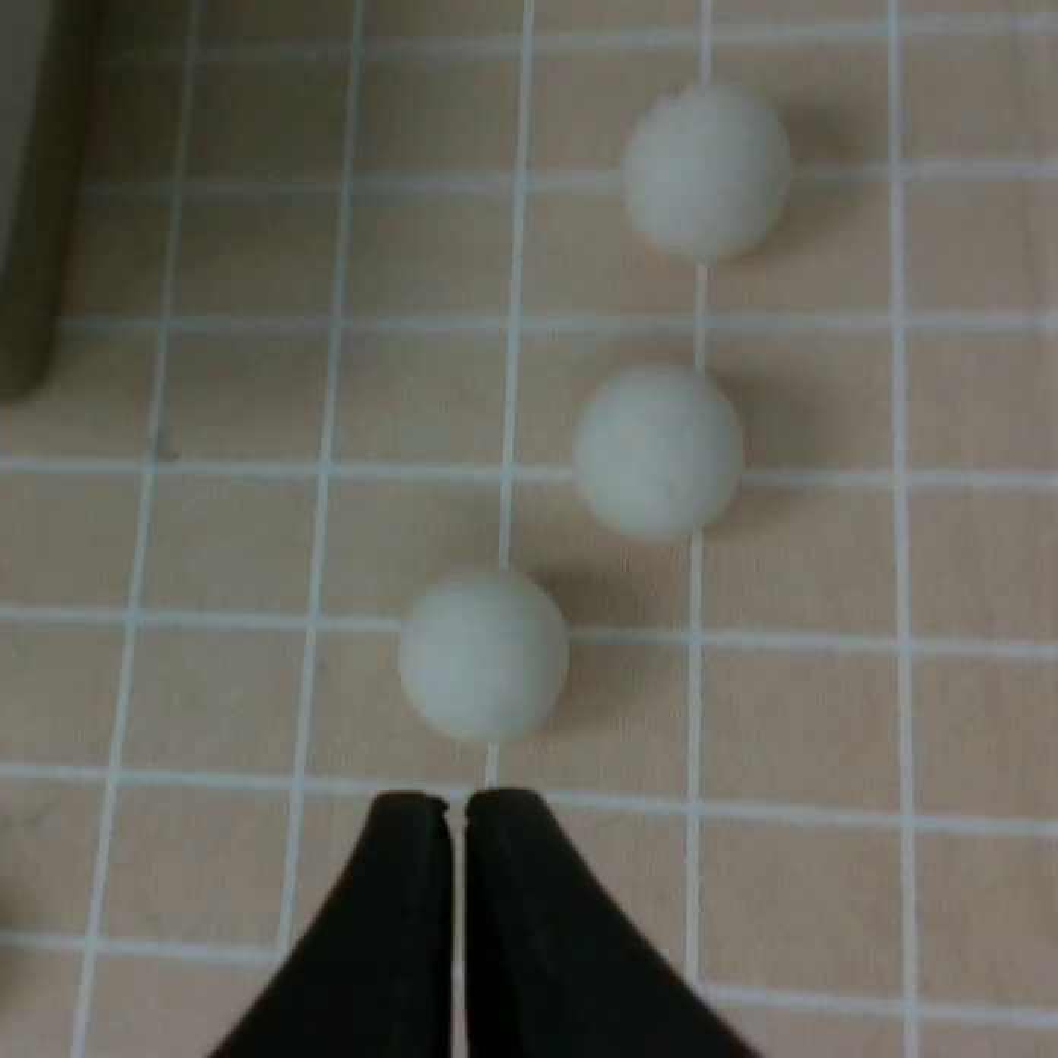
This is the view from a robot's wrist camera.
Query: How wide is the white ball @ x=704, y=166 from the gripper's point of view?
Result: 4.0 cm.
Query: Can you tell how far the white ball @ x=704, y=166 is from the camera?
Result: 32.5 cm.
